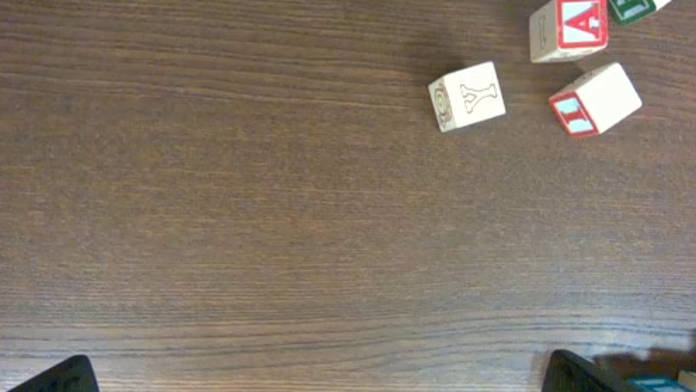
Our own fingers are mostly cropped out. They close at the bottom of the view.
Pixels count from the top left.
What offset, measured in the gripper's frame, separates the fingertips from the block at column 595, row 103?
A) right by 15.8cm, up by 1.6cm, forward by 19.4cm
B) left by 15.8cm, up by 1.6cm, forward by 19.4cm
A
